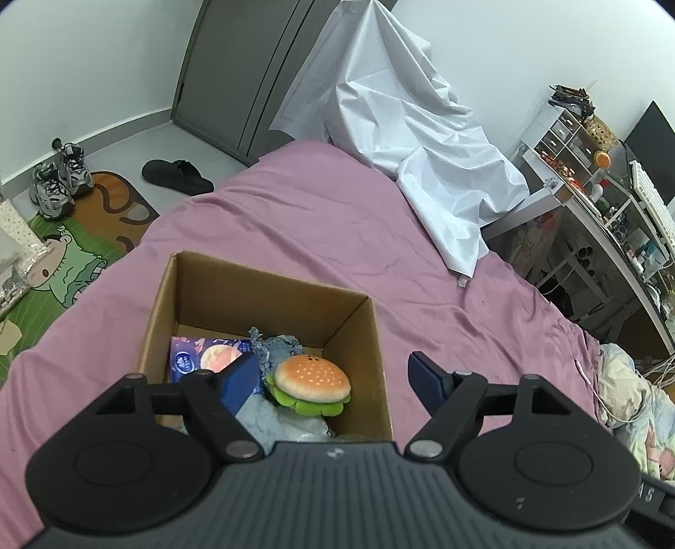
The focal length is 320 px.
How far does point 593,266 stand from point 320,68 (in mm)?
1095

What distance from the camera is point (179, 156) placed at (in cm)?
112.4

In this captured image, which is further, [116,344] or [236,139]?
[236,139]

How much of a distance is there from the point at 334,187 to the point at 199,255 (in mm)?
342

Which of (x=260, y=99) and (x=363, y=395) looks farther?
(x=260, y=99)

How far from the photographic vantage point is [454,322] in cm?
41.6

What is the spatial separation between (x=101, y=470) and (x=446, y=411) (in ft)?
0.278

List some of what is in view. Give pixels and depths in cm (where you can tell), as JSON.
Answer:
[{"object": "slipper", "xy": [177, 175], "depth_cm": 95.8}, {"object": "cartoon mat", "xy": [76, 253], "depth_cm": 66.8}, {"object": "plush hamburger", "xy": [311, 380], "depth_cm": 21.5}, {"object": "open cardboard box", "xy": [270, 291], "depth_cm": 23.2}, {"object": "white sheet", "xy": [414, 139], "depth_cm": 67.8}, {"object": "cluttered desk", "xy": [603, 202]}]

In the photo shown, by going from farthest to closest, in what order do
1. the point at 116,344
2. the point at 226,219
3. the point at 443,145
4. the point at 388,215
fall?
1. the point at 443,145
2. the point at 388,215
3. the point at 226,219
4. the point at 116,344

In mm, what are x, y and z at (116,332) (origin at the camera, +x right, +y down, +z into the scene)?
(-186, 43, 219)

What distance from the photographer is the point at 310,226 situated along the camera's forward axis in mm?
417

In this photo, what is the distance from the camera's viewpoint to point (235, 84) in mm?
1074

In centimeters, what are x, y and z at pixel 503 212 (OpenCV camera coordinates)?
(41.3, -17.1, 67.5)

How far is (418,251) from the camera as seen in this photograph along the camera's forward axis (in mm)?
491

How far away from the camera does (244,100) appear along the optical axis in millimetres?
1106

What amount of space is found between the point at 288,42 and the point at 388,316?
110.1cm

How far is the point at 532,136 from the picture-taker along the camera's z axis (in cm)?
75.8

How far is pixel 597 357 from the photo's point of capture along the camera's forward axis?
54.2 centimetres
